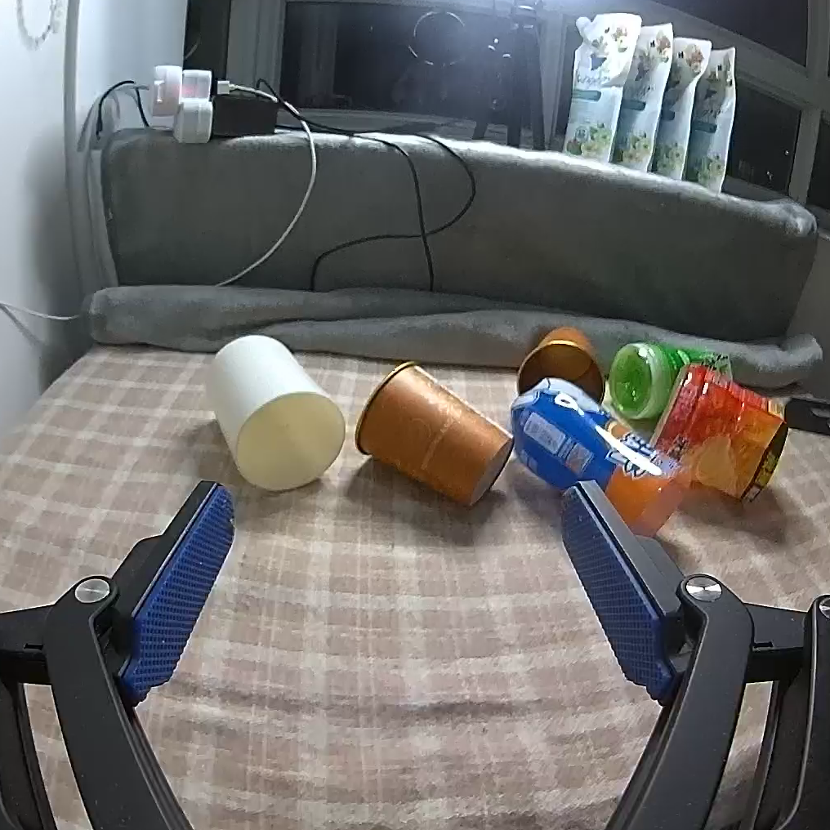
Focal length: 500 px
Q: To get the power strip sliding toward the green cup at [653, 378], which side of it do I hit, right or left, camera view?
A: left
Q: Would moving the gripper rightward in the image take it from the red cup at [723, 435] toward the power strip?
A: no
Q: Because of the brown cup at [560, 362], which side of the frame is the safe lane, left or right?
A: left
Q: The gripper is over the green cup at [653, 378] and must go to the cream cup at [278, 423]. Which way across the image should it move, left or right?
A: left
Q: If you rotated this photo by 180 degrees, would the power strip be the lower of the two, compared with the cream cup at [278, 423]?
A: yes
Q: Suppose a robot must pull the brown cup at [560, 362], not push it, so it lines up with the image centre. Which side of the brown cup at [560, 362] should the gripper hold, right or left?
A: left
